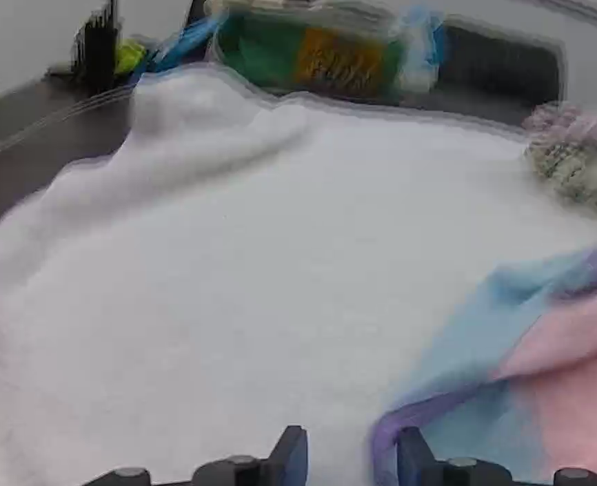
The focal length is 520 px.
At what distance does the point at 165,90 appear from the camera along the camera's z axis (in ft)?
1.580

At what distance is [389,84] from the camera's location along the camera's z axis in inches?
30.72

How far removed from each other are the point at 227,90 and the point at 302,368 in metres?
0.417

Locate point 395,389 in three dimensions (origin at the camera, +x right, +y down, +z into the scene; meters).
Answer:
(0.042, 0.064, 0.217)

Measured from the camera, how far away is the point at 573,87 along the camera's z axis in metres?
2.647

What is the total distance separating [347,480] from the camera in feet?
0.555

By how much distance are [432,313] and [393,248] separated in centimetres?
7.6

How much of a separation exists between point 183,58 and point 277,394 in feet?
2.397

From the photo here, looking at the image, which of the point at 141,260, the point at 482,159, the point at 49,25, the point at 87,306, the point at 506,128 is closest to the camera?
the point at 87,306

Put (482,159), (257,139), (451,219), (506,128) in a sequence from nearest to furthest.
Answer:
(451,219)
(257,139)
(482,159)
(506,128)

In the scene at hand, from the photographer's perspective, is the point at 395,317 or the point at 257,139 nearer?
the point at 395,317

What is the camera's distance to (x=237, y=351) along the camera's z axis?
230 mm

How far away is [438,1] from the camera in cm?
249.2

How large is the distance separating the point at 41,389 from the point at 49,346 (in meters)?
0.029

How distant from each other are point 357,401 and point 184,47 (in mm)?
726

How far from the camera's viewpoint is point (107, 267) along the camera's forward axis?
0.930 ft

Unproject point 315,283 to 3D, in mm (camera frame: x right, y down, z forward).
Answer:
(9, 23, 290)

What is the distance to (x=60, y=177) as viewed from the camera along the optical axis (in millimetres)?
343

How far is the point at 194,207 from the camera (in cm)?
36.6

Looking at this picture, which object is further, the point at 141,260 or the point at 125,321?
the point at 141,260

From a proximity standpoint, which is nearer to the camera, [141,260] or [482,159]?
[141,260]

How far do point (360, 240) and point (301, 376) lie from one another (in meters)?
0.147

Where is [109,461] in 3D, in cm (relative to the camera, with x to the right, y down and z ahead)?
(-7.0, 7.5, 16.4)
